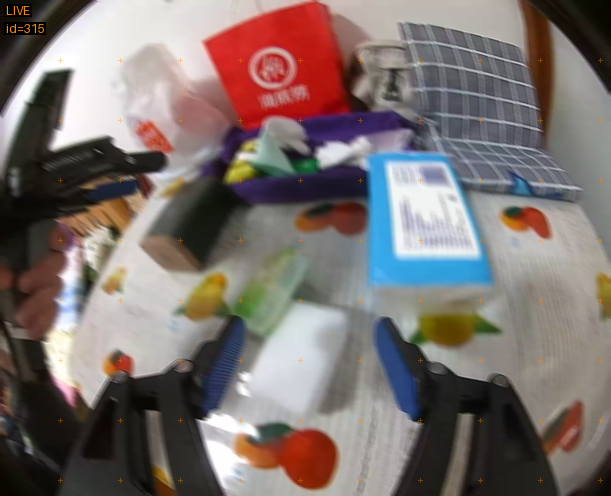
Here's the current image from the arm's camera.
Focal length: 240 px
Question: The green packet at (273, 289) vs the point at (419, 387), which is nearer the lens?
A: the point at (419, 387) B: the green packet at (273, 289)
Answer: A

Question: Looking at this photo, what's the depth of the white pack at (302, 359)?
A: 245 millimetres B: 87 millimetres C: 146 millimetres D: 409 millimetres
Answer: C

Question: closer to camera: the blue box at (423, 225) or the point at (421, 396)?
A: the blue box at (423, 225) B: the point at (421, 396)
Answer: B

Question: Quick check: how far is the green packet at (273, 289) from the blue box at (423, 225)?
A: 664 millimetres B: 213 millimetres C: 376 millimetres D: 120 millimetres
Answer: D

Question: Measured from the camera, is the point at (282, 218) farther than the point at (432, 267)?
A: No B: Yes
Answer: B

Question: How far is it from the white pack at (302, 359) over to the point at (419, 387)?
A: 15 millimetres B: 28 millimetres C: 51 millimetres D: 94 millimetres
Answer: D

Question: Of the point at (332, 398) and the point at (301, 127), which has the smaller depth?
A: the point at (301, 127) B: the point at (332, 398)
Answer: B

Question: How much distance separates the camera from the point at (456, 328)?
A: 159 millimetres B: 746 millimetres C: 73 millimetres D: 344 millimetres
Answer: A

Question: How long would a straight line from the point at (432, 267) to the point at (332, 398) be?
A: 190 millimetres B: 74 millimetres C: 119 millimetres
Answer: C

